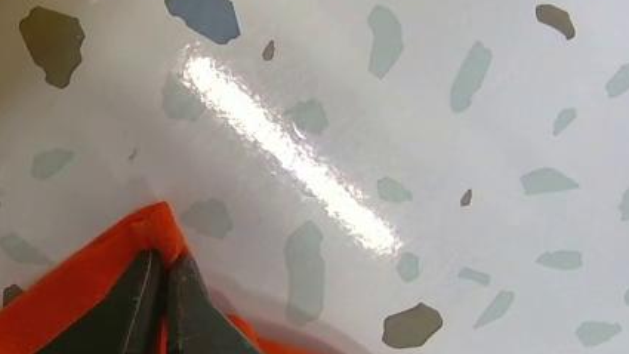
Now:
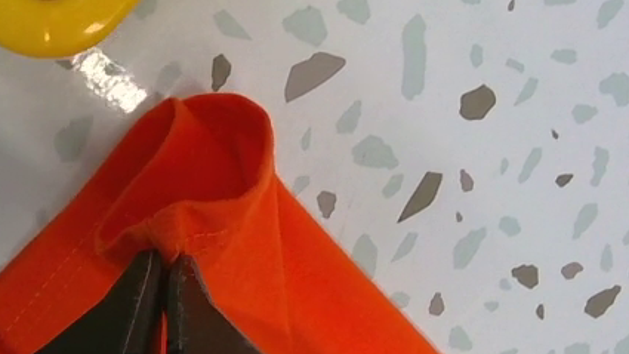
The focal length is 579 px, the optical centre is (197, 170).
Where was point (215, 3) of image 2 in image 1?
[0, 225]
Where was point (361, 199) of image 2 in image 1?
out of view
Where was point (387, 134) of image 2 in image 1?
out of view
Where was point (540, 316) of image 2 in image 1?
out of view
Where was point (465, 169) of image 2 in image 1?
out of view
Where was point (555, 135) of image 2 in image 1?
out of view
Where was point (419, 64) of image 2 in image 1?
[314, 283]
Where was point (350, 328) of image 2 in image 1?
out of view
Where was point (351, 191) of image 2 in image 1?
out of view
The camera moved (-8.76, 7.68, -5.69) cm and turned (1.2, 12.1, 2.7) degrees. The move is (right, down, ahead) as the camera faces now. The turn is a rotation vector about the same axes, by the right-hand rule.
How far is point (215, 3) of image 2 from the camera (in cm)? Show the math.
Same point in image 1: (0, 225)
Lens distortion: small
With the camera's turn undone = (0, 225) rotated by (-1.2, -12.1, -2.7) degrees = (-147, 257)
Disparity in x = -147 − 215 = -362 px
Pixels from centre = -147 − 197 = -344 px
Depth = (focal length × move right − pixels from centre × move ahead) ÷ disparity = (579 × (-8.76) − (-344) × (-5.69)) ÷ (-362) = (-5072.04 − 1957.36) ÷ (-362) = -7029.4 ÷ (-362) = 19.4 cm
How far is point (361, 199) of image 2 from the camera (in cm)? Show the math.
Same point in image 1: out of view, so can't triangulate
Estimated depth ≈ 22.9 cm
